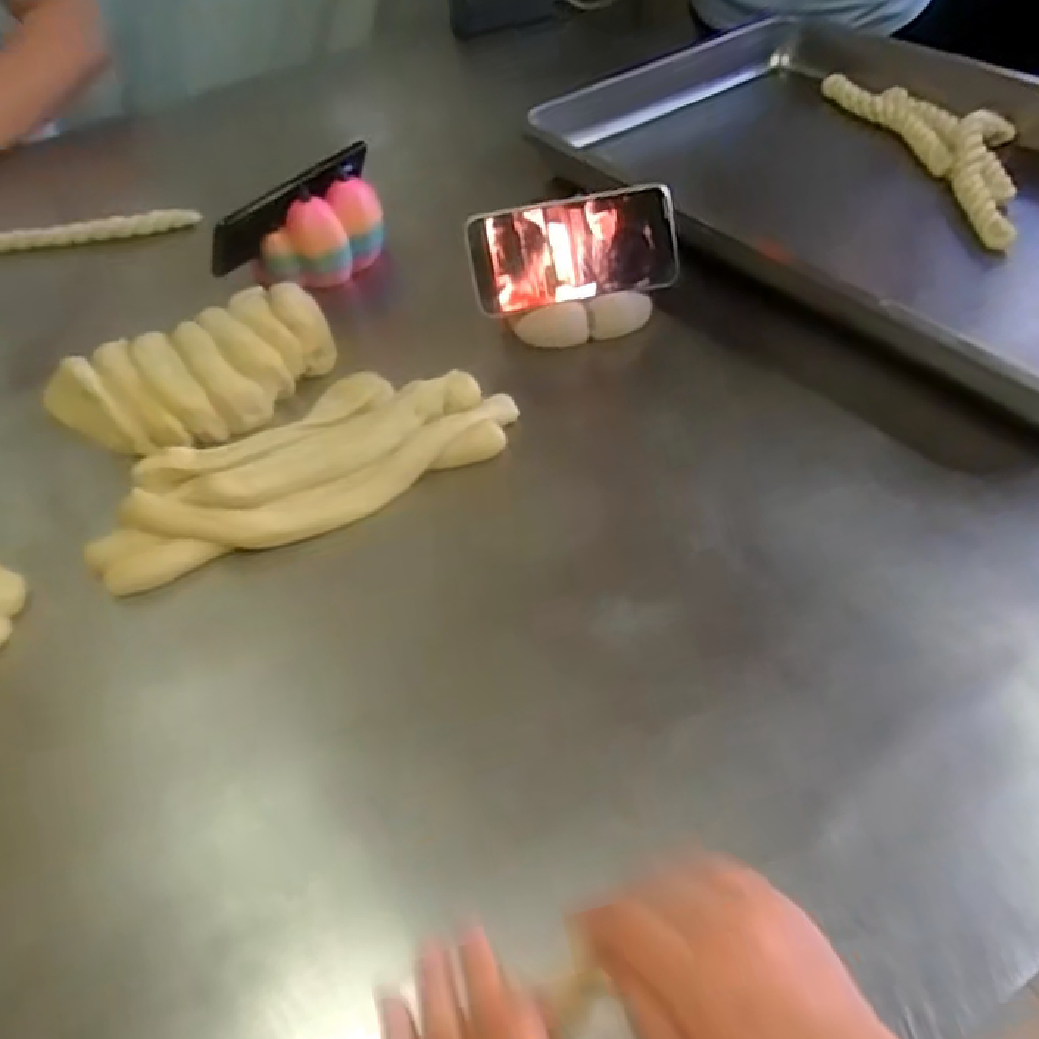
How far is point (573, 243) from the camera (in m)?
0.677
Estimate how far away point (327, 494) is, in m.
0.573
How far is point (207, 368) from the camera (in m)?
0.647
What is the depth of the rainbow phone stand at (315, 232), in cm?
74.6
